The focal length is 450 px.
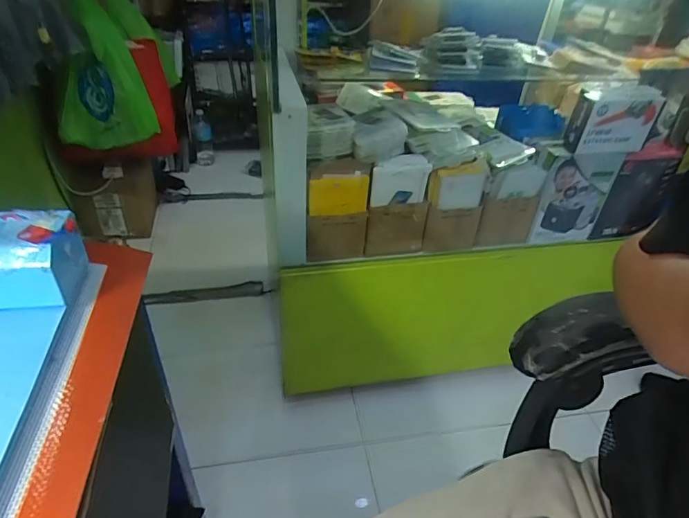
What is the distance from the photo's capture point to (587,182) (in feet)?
3.005

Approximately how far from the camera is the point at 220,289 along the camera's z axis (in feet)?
4.879

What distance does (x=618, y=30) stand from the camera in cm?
146.4

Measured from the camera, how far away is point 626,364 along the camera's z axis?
18.45 inches

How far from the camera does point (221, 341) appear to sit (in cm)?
132.7

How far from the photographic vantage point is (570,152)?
867 mm

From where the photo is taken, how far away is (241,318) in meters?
1.404

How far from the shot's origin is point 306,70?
90.8 cm

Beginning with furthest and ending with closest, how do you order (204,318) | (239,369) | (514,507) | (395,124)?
(204,318) > (239,369) > (395,124) > (514,507)

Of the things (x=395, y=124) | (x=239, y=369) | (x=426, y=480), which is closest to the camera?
(x=395, y=124)

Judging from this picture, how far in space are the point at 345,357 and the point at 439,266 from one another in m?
0.325

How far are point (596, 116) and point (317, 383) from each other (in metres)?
0.830

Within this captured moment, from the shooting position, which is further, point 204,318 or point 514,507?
point 204,318

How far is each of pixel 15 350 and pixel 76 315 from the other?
0.133 feet

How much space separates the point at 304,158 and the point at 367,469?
73.6cm

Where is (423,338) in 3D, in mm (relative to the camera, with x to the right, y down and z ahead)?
(186, 188, 1076)

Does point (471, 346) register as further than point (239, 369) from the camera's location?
No

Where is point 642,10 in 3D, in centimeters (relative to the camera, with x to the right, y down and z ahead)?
(97.5, -81.4, 148.4)

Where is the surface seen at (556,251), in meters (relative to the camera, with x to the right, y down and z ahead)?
(0.470, -0.018, 1.005)

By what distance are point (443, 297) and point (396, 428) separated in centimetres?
36.2

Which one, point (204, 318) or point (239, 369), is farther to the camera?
point (204, 318)

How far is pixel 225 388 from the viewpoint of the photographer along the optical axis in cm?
117.6

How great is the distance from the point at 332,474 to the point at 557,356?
769mm
